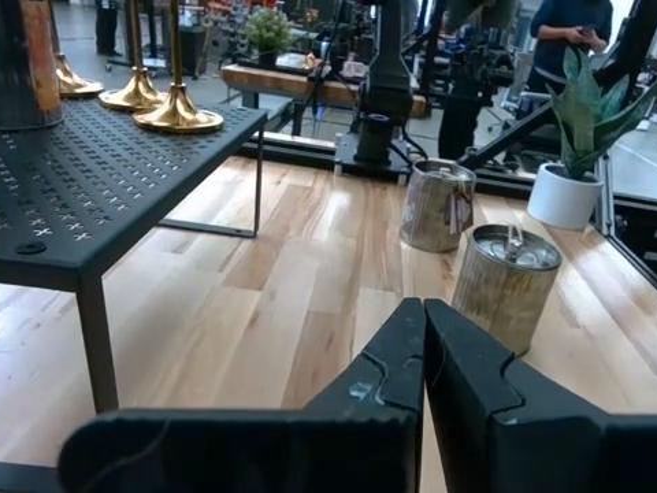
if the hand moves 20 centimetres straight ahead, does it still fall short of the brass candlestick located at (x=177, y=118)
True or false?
True.
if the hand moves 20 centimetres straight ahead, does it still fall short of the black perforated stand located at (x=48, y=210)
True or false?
False.
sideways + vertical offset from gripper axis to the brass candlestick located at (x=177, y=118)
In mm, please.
Left by 171 millimetres and up by 36 millimetres.
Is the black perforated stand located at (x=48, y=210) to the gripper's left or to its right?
Left.
